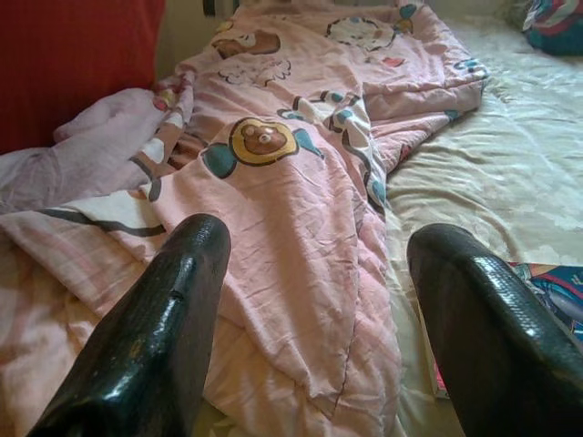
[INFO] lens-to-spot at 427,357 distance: 11.1 inches
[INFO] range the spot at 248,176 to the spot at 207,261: 10.6 inches
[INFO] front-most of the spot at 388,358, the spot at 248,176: the spot at 388,358
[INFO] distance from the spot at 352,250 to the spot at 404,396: 4.6 inches
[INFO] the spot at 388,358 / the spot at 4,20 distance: 16.8 inches
